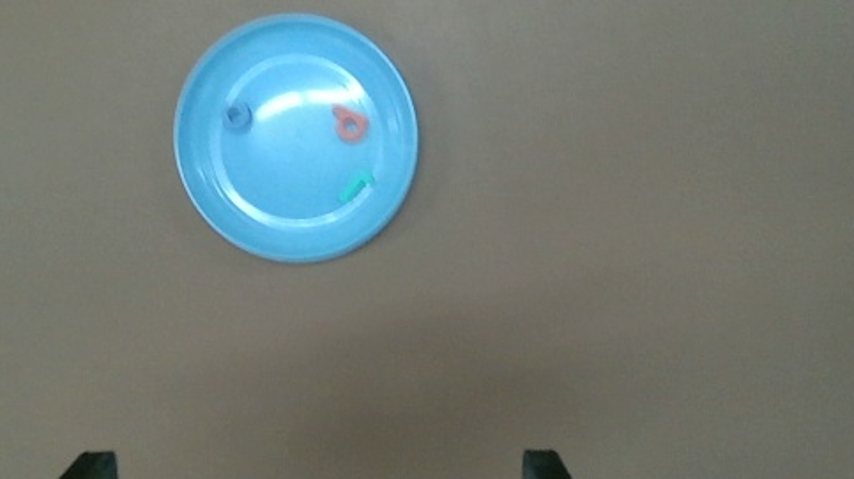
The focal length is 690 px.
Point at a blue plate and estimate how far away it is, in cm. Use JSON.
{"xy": [296, 140], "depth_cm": 57.4}
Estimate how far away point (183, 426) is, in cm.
59.8
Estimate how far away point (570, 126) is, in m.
0.572
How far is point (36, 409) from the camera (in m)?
0.601
